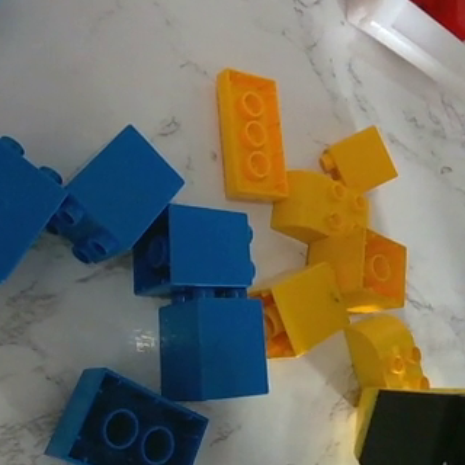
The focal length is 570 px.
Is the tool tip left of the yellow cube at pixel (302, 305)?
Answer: Yes
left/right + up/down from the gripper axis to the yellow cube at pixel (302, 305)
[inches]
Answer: Aligning the claw with the yellow cube at pixel (302, 305) in gripper coordinates takes 0.7 inches right and 3.4 inches down.
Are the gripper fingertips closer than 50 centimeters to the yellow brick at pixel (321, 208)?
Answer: Yes
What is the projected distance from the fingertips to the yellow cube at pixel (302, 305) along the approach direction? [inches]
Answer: Along the tool axis, the yellow cube at pixel (302, 305) sits beyond the tool tip by 5.1 inches.
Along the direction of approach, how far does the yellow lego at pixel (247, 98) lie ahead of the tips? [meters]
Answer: The forward offset of the yellow lego at pixel (247, 98) from the gripper's fingertips along the tool axis is 0.211 meters.
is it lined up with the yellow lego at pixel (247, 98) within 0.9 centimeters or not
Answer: No
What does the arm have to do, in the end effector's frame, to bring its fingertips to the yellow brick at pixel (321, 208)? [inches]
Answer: The fingertips will meet the yellow brick at pixel (321, 208) after a gripper-frame move of 1.1 inches right, 2.7 inches down and 7.3 inches forward.
